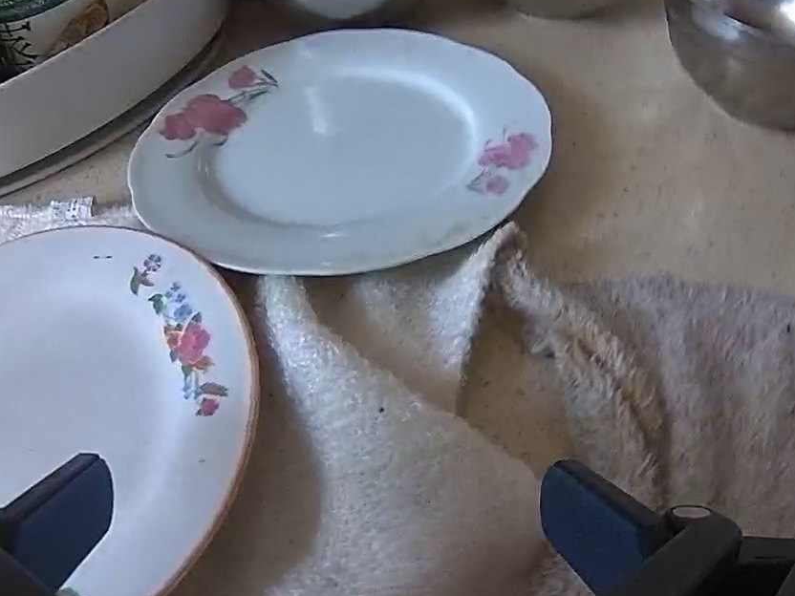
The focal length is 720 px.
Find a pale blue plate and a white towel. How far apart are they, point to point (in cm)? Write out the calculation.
Pale blue plate: at (345, 147), depth: about 29.1 cm
White towel: at (655, 382), depth: about 19.2 cm
Gap across the image: about 12.3 cm
Depth gap = 29.1 - 19.2 = 9.9 cm
Total distance = sqrt(gap across the image^2 + depth gap^2) = sqrt(12.3^2 + 9.9^2) = 15.8 cm
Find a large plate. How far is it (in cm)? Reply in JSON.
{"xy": [62, 393], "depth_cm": 22.3}
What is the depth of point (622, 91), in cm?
31.1
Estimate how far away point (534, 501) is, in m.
0.17
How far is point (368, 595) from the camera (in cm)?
15.9
